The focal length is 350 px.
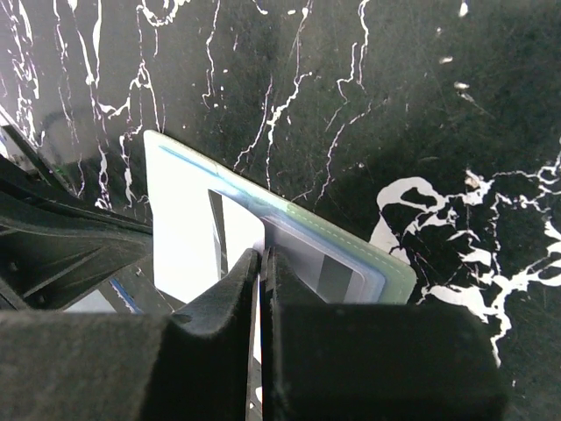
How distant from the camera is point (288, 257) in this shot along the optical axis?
0.504 feet

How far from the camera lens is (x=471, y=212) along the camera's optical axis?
101mm

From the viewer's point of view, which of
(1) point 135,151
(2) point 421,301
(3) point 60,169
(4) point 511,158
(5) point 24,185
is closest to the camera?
(4) point 511,158

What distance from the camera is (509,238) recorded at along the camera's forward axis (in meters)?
0.097

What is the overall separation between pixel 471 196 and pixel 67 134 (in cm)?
30.2

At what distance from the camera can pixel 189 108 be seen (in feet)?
0.543

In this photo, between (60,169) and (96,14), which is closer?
(96,14)

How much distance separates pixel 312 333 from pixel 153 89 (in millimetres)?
178

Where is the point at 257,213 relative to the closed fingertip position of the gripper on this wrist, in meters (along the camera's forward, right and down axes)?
(0.009, -0.003, -0.017)

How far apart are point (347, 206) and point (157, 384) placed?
0.103 m

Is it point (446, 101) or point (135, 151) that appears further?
point (135, 151)

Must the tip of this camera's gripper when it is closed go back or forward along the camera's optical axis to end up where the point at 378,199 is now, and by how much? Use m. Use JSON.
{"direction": "back", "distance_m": 0.030}

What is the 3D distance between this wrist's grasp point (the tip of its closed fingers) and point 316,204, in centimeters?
3.2

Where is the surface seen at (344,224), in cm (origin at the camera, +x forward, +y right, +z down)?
(13.3, 2.4, 0.4)

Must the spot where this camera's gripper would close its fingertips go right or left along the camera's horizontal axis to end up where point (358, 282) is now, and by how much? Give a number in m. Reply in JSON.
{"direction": "right", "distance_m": 0.039}

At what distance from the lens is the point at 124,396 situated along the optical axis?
0.029m

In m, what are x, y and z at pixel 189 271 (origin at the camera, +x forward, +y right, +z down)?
(0.217, -0.057, 0.036)

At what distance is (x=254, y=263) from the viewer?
0.131 meters

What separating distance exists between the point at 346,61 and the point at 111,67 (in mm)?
153

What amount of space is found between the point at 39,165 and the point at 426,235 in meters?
0.396

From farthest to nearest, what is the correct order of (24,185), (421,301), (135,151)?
(135,151) → (24,185) → (421,301)

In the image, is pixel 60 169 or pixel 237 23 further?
pixel 60 169

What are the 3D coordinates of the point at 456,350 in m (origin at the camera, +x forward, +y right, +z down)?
(0.031, 0.016, 0.012)

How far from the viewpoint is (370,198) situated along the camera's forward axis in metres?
0.121

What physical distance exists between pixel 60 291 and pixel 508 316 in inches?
8.79

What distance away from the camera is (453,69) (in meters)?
0.090

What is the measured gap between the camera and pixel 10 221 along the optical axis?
155 millimetres
